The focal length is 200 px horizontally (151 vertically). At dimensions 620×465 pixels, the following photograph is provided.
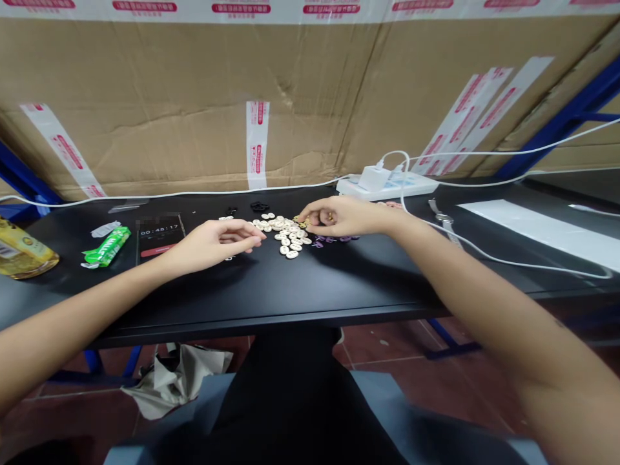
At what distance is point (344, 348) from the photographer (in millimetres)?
959

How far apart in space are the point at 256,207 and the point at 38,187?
0.49 m

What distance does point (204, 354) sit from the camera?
72.8 cm

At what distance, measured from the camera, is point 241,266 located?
27.0 centimetres

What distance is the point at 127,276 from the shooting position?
16.8cm

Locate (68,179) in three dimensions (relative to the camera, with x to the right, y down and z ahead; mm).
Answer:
(-532, -160, 330)

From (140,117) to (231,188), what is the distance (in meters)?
0.24

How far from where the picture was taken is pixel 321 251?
330mm

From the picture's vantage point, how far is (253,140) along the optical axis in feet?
1.38

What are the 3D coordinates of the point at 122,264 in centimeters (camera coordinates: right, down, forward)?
(-27.8, 6.3, 24.5)

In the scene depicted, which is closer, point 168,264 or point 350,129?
point 168,264

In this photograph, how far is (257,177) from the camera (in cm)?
47.7

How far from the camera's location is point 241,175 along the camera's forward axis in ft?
1.51

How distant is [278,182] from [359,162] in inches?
7.72

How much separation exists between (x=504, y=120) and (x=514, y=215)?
0.28 meters

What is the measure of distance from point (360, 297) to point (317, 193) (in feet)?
1.19

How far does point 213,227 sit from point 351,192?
0.35 metres

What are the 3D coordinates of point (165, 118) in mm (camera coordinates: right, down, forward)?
(-275, -293, 334)

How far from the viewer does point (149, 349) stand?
0.74 m
